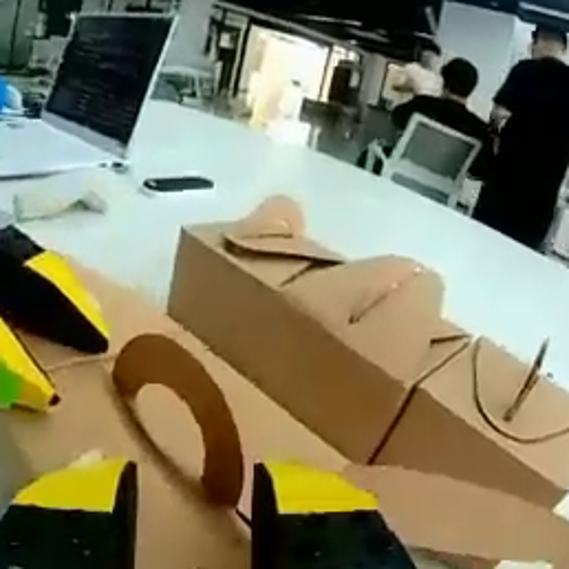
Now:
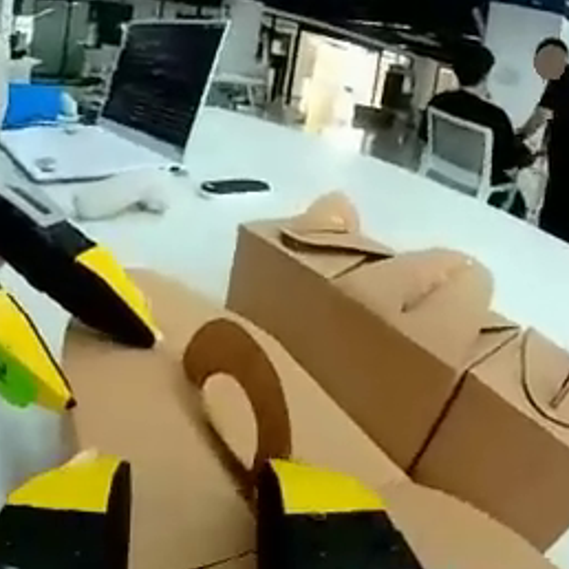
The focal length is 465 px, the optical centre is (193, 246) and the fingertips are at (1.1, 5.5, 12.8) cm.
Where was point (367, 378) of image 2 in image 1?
[313, 389]
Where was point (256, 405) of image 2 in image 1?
[199, 415]
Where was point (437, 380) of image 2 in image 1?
[386, 394]
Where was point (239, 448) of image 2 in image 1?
[182, 460]
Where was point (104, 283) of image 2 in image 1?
[55, 288]
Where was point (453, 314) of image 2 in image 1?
[402, 324]
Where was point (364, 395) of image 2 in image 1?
[311, 406]
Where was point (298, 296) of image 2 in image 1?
[241, 304]
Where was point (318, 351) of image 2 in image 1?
[261, 361]
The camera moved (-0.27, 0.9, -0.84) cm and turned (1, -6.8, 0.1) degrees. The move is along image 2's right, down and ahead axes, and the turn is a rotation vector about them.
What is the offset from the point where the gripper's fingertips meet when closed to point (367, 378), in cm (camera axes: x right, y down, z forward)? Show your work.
In image 1: (313, 389)
Lens distortion: too large to triangulate
Depth: about 23.9 cm
Right of the camera: about 9.7 cm
Down from the camera: about 7.3 cm
From the fingertips = (right, down, depth) - fingertips = (9.7, 7.3, 23.9) - (1.1, 5.5, 12.8) = (8.6, 1.8, 11.1) cm
Between the fingers? no
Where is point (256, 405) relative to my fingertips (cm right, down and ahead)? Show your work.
In image 1: (199, 415)
Lens distortion: too large to triangulate
Depth: about 13.9 cm
Right of the camera: about 2.0 cm
Down from the camera: about 5.0 cm
From the fingertips = (right, down, depth) - fingertips = (2.0, 5.0, 13.9) - (1.1, 5.5, 12.8) = (0.9, -0.5, 1.1) cm
Between the fingers? maybe
